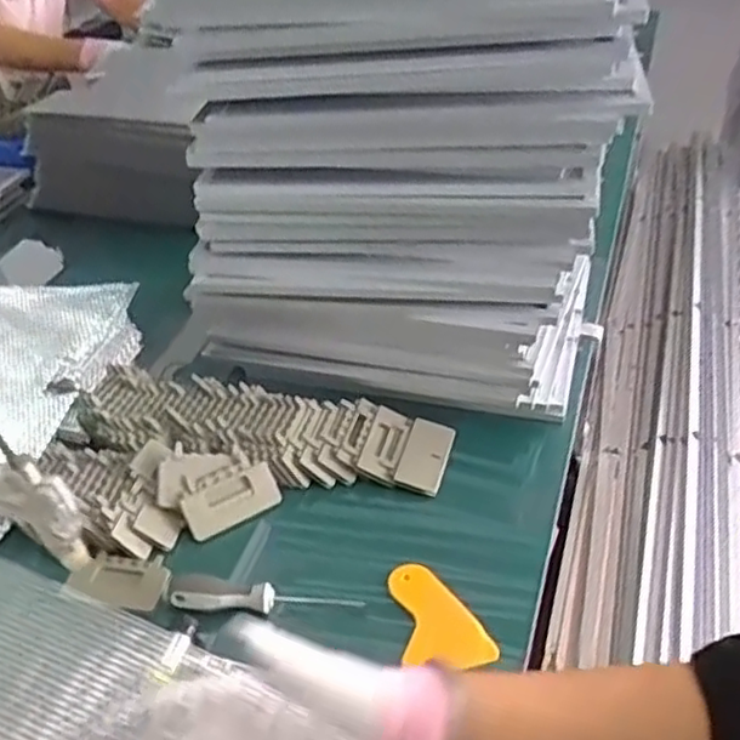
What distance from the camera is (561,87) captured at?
589 mm

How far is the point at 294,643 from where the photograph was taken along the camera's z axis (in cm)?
40.9

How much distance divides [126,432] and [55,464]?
71mm

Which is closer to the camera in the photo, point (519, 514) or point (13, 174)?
point (519, 514)

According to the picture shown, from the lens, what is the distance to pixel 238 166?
681 millimetres

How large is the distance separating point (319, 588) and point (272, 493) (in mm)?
351

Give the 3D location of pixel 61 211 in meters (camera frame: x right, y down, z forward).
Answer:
(-0.466, -0.239, 1.197)

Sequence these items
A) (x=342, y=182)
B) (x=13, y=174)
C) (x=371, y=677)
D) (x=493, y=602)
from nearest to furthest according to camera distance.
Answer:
(x=371, y=677)
(x=342, y=182)
(x=493, y=602)
(x=13, y=174)

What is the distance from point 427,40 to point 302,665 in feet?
1.42

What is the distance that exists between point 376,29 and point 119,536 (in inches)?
17.74

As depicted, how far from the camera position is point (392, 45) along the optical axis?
1.950 feet

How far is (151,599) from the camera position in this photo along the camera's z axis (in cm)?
64.0

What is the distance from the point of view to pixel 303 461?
71.9 centimetres

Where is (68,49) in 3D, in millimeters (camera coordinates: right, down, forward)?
(-528, -561, 1404)

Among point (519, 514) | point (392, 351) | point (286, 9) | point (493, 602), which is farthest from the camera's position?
point (493, 602)

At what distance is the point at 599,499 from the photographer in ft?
3.30

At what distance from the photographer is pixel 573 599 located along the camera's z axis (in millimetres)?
1043

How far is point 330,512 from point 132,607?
335 millimetres

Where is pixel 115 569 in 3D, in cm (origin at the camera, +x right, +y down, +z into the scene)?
(-21.5, 16.9, 65.6)

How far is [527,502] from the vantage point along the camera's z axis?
2.697ft

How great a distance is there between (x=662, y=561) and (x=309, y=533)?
1.521 feet

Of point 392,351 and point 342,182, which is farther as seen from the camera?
point 392,351

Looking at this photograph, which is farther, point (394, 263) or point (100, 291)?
point (100, 291)
